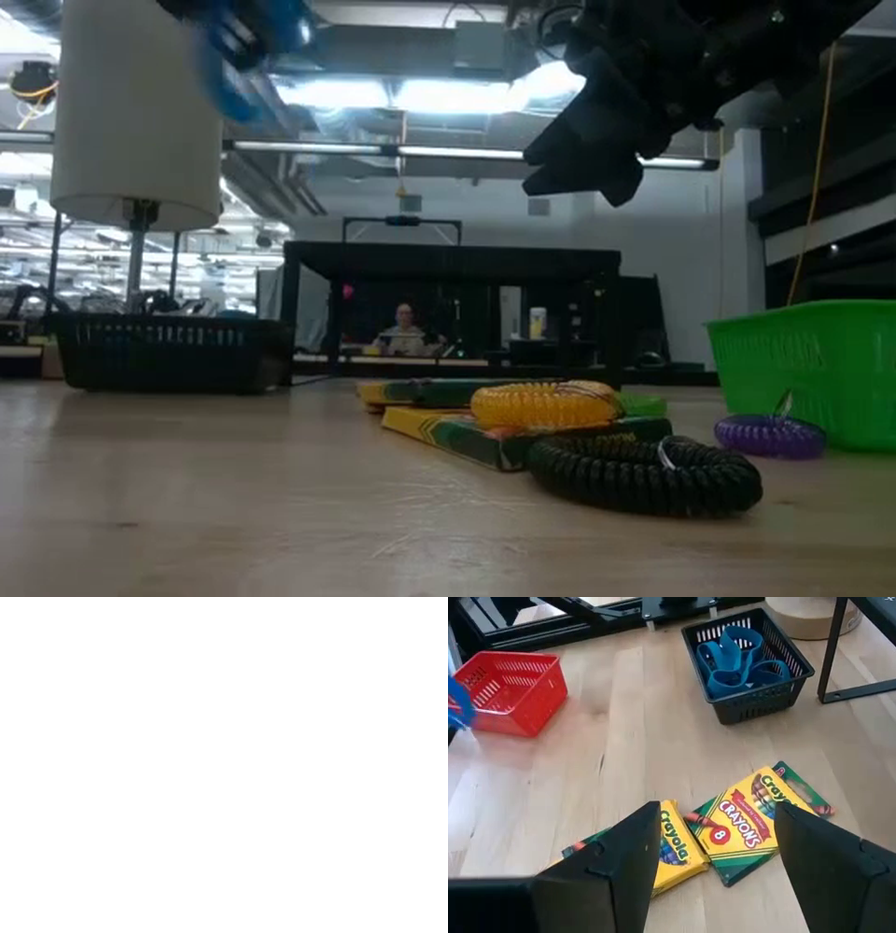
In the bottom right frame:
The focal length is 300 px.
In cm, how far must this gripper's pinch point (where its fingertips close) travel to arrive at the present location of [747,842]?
15.6

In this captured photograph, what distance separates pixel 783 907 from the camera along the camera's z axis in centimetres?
22.3

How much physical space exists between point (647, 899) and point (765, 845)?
18.1cm

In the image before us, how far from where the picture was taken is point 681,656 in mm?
448

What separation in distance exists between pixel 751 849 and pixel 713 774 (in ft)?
0.29

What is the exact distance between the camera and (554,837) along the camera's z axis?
308mm

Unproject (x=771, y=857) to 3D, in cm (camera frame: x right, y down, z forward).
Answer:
(8.2, 7.6, 24.4)

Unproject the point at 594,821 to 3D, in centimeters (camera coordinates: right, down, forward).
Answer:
(-7.6, 5.6, 30.8)

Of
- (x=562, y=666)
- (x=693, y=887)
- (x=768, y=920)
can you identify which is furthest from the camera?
(x=562, y=666)

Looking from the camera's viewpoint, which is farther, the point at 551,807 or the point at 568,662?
the point at 568,662

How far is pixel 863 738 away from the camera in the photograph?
295mm

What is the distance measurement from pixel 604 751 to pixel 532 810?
0.325 ft

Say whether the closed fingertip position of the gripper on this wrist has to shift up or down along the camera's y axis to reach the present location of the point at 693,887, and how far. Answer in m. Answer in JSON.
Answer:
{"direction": "down", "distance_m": 0.082}

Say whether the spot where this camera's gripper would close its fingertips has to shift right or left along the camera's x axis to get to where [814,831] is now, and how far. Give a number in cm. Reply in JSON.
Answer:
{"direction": "right", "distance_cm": 1.9}

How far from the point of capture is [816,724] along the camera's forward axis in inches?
12.56

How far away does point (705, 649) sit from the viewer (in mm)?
387

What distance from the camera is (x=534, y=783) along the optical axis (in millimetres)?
358

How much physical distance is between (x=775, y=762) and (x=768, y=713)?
0.07 m

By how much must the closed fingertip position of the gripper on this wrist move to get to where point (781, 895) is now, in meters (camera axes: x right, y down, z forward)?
(0.067, 0.083, 0.120)

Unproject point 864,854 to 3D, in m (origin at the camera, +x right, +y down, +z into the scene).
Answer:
(0.043, 0.020, 0.065)

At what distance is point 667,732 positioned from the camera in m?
0.36

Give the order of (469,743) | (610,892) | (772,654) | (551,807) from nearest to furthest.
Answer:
(610,892) < (551,807) < (772,654) < (469,743)

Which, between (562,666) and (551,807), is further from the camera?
(562,666)

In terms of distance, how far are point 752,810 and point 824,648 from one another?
0.27m

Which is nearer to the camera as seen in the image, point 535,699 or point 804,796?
point 804,796

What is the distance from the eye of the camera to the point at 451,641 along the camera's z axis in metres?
0.49

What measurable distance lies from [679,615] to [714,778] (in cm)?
32.1
